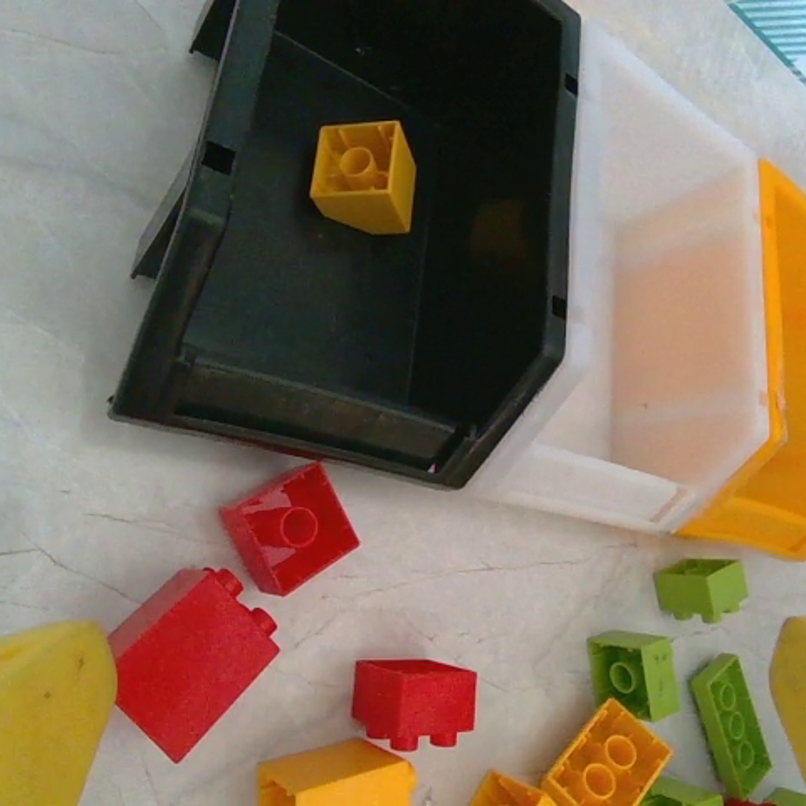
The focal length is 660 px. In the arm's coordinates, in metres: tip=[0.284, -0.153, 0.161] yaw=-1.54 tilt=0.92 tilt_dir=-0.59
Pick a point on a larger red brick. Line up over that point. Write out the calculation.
Larger red brick: pixel (193, 655)
Where the gripper would land: (192, 617)
Error right in the image ≈ 0.001 m
Error up in the image ≈ -0.010 m
Image right, in the arm's axes = (cos(yaw), sin(yaw)) = (cos(-1.54), sin(-1.54)) = (0.031, -1.000)
Image up, in the arm's axes = (-sin(yaw), cos(yaw)) = (1.000, 0.031)
Move = error right × image right + error up × image up = 0.001 × (0.031, -1.000) + (-0.010) × (1.000, 0.031) = (-0.010, -0.001) m
Goal = tip + move = (0.284, -0.153) + (-0.010, -0.001) = (0.274, -0.154) m
Length of the move = √((-0.010)² + (-0.001)²) = 0.010 m
Lined up before the move (within 0.02 m)? 0.010 < 0.02, so yes
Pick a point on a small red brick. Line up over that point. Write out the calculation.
Small red brick: pixel (412, 697)
Where the gripper would land: (192, 617)
Error right in the image ≈ 0.072 m
Error up in the image ≈ -0.027 m
Image right, in the arm's axes = (cos(yaw), sin(yaw)) = (cos(-1.54), sin(-1.54)) = (0.031, -1.000)
Image up, in the arm's axes = (-sin(yaw), cos(yaw)) = (1.000, 0.031)
Move = error right × image right + error up × image up = 0.072 × (0.031, -1.000) + (-0.027) × (1.000, 0.031) = (-0.025, -0.073) m
Goal = tip + move = (0.284, -0.153) + (-0.025, -0.073) = (0.259, -0.226) m
Length of the move = √((-0.025)² + (-0.073)²) = 0.077 m
Lined up before the move (within 0.02 m)? 0.077 ≥ 0.02, so no
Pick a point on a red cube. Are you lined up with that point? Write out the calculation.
Red cube: pixel (291, 524)
Where the gripper would land: (192, 617)
Error right in the image ≈ 0.032 m
Error up in the image ≈ 0.027 m
Image right, in the arm's axes = (cos(yaw), sin(yaw)) = (cos(-1.54), sin(-1.54)) = (0.031, -1.000)
Image up, in the arm's axes = (-sin(yaw), cos(yaw)) = (1.000, 0.031)
Move = error right × image right + error up × image up = 0.032 × (0.031, -1.000) + 0.027 × (1.000, 0.031) = (0.028, -0.031) m
Goal = tip + move = (0.284, -0.153) + (0.028, -0.031) = (0.312, -0.184) m
Length of the move = √(0.028² + (-0.031)²) = 0.042 m
Lined up (within 0.02 m)? 0.042 ≥ 0.02, so no
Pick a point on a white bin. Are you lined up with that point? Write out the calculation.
White bin: pixel (664, 336)
Where the gripper would land: (192, 617)
Error right in the image ≈ 0.210 m
Error up in the image ≈ 0.123 m
Image right, in the arm's axes = (cos(yaw), sin(yaw)) = (cos(-1.54), sin(-1.54)) = (0.031, -1.000)
Image up, in the arm's axes = (-sin(yaw), cos(yaw)) = (1.000, 0.031)
Move = error right × image right + error up × image up = 0.210 × (0.031, -1.000) + 0.123 × (1.000, 0.031) = (0.130, -0.206) m
Goal = tip + move = (0.284, -0.153) + (0.130, -0.206) = (0.414, -0.359) m
Length of the move = √(0.130² + (-0.206)²) = 0.244 m
Lined up (within 0.02 m)? 0.244 ≥ 0.02, so no
